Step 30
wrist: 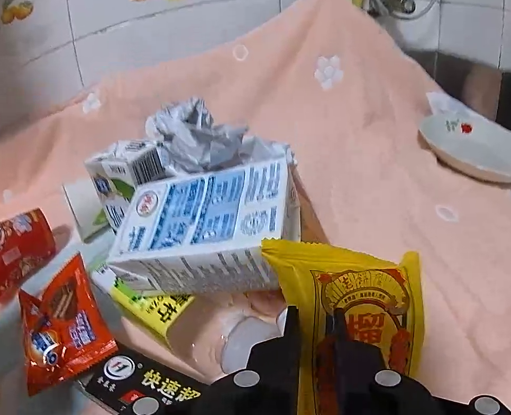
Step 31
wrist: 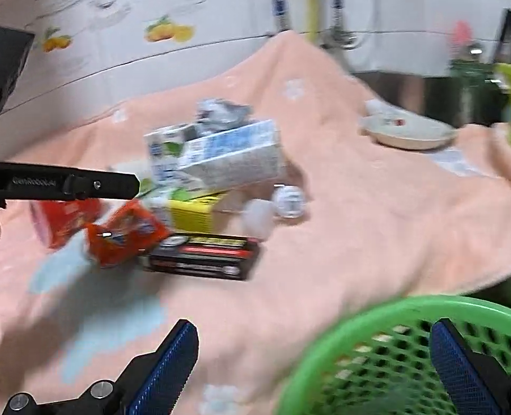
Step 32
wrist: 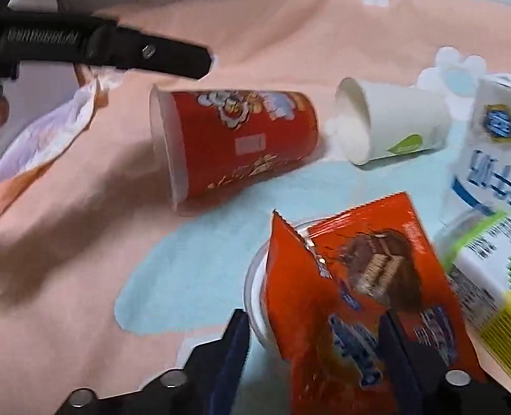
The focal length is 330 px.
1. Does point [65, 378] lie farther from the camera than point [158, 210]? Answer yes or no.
no
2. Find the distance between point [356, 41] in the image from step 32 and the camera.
Estimated at 330 millimeters.
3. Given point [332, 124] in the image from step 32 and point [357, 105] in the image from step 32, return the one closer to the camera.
That's point [357, 105] in the image from step 32.
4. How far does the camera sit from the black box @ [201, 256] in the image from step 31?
Its depth is about 295 millimeters.
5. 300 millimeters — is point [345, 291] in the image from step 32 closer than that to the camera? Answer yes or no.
yes
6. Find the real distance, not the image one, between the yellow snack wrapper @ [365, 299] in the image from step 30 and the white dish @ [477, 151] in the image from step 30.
It comes to 386 millimeters.
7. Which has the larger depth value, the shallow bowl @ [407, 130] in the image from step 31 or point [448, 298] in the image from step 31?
The shallow bowl @ [407, 130] in the image from step 31 is farther.
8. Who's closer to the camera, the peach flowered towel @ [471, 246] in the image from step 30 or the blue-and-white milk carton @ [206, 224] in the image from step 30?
The blue-and-white milk carton is in front.
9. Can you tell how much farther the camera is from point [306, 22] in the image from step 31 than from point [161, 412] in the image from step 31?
About 577 millimeters further away.
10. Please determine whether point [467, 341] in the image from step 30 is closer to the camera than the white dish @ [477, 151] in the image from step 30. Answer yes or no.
yes
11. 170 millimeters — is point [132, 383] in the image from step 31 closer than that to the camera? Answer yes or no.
yes
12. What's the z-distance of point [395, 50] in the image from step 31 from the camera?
Its depth is about 679 millimeters.
